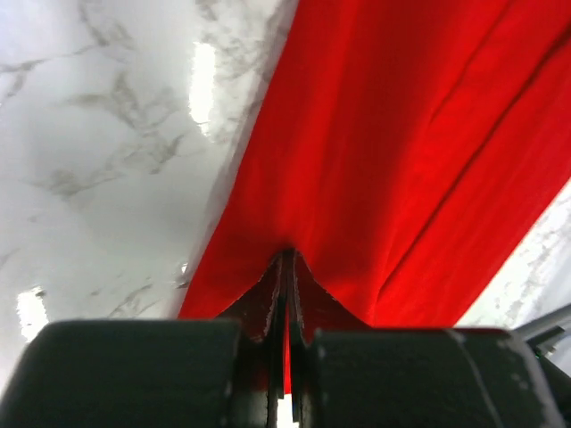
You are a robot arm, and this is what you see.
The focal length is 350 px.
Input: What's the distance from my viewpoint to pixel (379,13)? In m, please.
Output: Close to 0.112 m.
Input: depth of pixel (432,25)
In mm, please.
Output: Approximately 116 mm.
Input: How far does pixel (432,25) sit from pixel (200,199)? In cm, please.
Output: Straight line: 9.8 cm.
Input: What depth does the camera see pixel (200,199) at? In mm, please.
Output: About 118 mm.
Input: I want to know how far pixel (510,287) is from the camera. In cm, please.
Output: I'd say 31.9 cm.
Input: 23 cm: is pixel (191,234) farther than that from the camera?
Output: No
